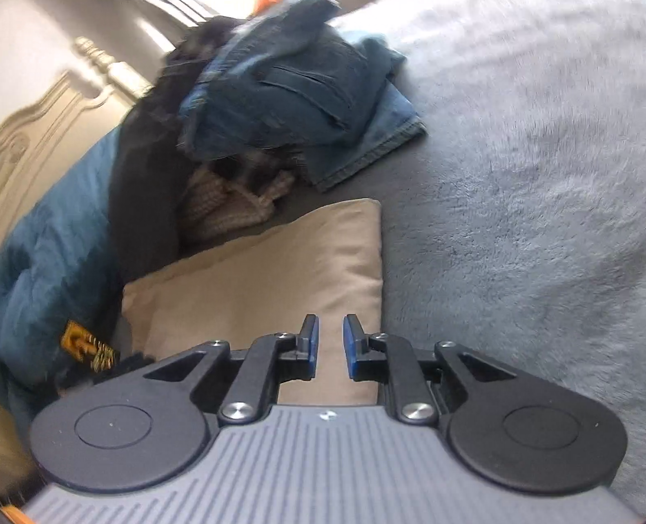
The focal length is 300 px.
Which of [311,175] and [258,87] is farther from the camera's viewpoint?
[311,175]

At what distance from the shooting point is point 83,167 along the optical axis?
65.1 centimetres

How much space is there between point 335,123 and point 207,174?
0.626 feet

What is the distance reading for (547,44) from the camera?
0.687 ft

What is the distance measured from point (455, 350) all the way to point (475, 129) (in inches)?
8.96

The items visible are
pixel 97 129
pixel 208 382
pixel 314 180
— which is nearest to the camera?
pixel 208 382

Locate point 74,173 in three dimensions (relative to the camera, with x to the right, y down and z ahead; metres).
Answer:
(-0.736, -0.256, 0.647)

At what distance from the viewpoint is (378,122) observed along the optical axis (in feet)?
0.976

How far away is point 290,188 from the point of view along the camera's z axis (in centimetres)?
36.0

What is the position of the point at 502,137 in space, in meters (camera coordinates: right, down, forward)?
(0.151, -0.105, 0.209)

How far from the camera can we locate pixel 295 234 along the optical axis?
295mm

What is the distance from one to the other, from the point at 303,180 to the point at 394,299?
0.656 feet

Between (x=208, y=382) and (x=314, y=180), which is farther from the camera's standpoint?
(x=314, y=180)

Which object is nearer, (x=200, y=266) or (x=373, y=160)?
(x=373, y=160)

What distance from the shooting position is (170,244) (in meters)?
0.404

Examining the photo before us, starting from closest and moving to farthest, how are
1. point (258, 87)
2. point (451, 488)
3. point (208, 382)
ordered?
1. point (451, 488)
2. point (208, 382)
3. point (258, 87)

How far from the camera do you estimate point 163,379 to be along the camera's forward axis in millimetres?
72

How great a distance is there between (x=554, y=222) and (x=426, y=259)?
96mm

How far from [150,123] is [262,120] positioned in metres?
0.211

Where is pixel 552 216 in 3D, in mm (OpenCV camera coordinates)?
(151, -30, 158)

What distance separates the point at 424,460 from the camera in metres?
0.044

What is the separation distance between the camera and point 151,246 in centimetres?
40.4

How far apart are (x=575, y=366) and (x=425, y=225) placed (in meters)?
0.150
